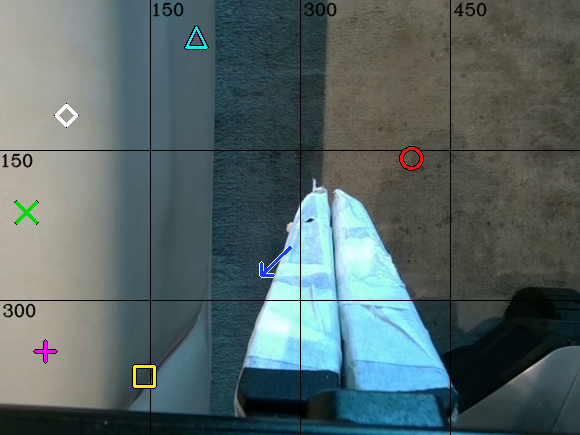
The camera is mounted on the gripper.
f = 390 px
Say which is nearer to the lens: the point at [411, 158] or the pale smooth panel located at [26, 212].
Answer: pale smooth panel located at [26, 212]
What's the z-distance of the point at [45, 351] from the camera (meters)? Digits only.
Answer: 0.172
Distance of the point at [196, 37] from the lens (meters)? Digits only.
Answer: 0.292
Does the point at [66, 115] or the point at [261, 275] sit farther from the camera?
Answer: point at [261, 275]
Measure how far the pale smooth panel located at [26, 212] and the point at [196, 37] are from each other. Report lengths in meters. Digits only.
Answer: 0.188
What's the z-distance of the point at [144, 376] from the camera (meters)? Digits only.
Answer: 0.226
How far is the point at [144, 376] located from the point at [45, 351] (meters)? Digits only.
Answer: 0.068
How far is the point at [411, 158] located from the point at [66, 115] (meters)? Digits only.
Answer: 0.502
